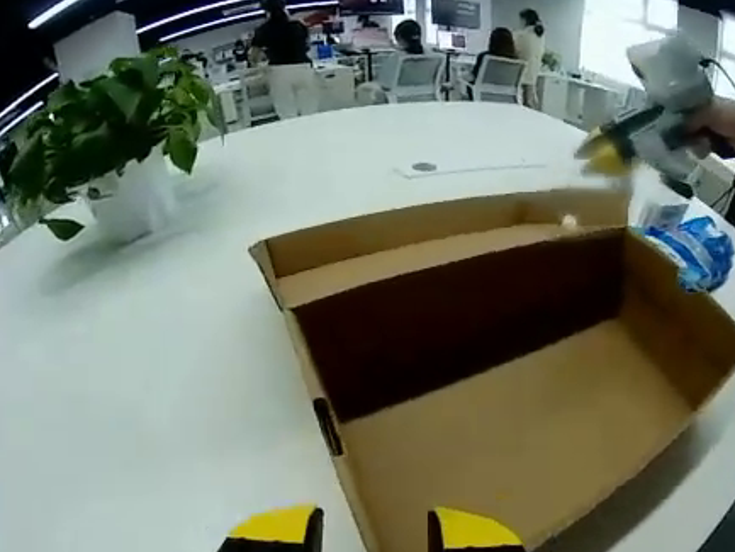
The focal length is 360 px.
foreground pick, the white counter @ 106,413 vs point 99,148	the white counter @ 106,413
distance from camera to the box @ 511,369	24.9cm
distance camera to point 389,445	20.8cm
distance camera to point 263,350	28.3cm
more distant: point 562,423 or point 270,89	point 270,89
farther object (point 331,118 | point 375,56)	point 375,56
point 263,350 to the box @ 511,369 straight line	19.9cm
